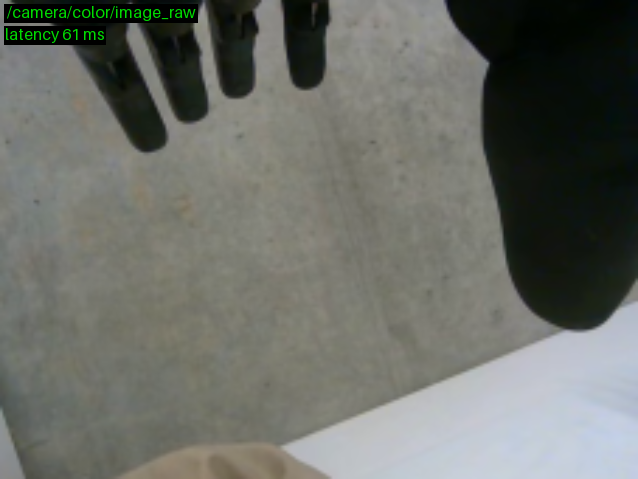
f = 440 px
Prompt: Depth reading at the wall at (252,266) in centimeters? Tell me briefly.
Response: Around 68.7 centimetres.

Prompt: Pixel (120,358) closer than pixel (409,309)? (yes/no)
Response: yes

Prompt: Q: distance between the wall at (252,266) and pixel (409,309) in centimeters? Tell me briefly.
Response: Around 27.4 centimetres, point to point.

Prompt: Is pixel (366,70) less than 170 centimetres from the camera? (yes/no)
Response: yes

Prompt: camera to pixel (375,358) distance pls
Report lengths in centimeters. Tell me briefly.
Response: Close to 72.4 centimetres.

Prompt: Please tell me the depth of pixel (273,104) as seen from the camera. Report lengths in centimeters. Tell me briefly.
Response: Somewhere near 70.4 centimetres.

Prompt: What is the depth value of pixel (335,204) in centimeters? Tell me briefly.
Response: The depth is 71.9 centimetres.

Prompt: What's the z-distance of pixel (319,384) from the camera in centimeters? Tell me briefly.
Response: Roughly 70.3 centimetres.

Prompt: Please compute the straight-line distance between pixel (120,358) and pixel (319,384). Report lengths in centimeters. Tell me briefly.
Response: Approximately 30.6 centimetres.

